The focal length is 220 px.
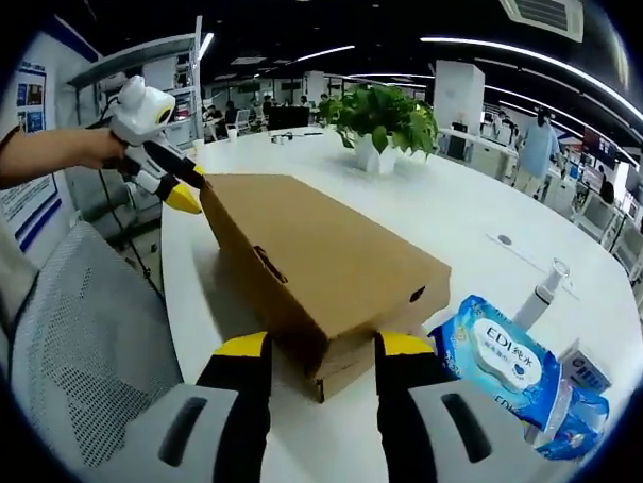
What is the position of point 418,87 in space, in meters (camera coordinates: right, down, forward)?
(2.684, -4.243, 4.707)

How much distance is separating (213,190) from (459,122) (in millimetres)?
5543

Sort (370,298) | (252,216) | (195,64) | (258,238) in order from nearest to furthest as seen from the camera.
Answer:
(370,298)
(258,238)
(252,216)
(195,64)

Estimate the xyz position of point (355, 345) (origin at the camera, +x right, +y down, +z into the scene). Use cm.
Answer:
(1.8, 5.5, 11.0)

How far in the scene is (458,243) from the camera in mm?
370

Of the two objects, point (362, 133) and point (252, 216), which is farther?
point (362, 133)

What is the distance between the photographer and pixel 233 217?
0.573ft

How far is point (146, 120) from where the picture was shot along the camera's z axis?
6.78 inches

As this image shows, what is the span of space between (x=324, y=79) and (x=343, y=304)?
702.6cm

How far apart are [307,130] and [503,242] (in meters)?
1.462

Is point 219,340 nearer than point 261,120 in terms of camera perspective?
Yes

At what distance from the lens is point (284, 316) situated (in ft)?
0.386

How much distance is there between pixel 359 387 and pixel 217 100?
7.296 meters

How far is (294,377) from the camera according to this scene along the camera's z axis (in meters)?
0.189

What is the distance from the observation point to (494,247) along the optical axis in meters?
0.356

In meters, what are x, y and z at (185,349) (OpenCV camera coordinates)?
(-0.155, 0.124, 0.200)

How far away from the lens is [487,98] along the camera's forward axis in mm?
3828

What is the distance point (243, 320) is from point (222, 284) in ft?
0.239

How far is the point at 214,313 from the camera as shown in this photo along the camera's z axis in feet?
0.812

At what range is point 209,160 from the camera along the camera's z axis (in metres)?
0.892

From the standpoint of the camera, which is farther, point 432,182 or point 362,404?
point 432,182

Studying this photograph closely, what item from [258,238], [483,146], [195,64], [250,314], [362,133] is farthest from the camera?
[483,146]

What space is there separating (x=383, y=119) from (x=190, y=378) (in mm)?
679
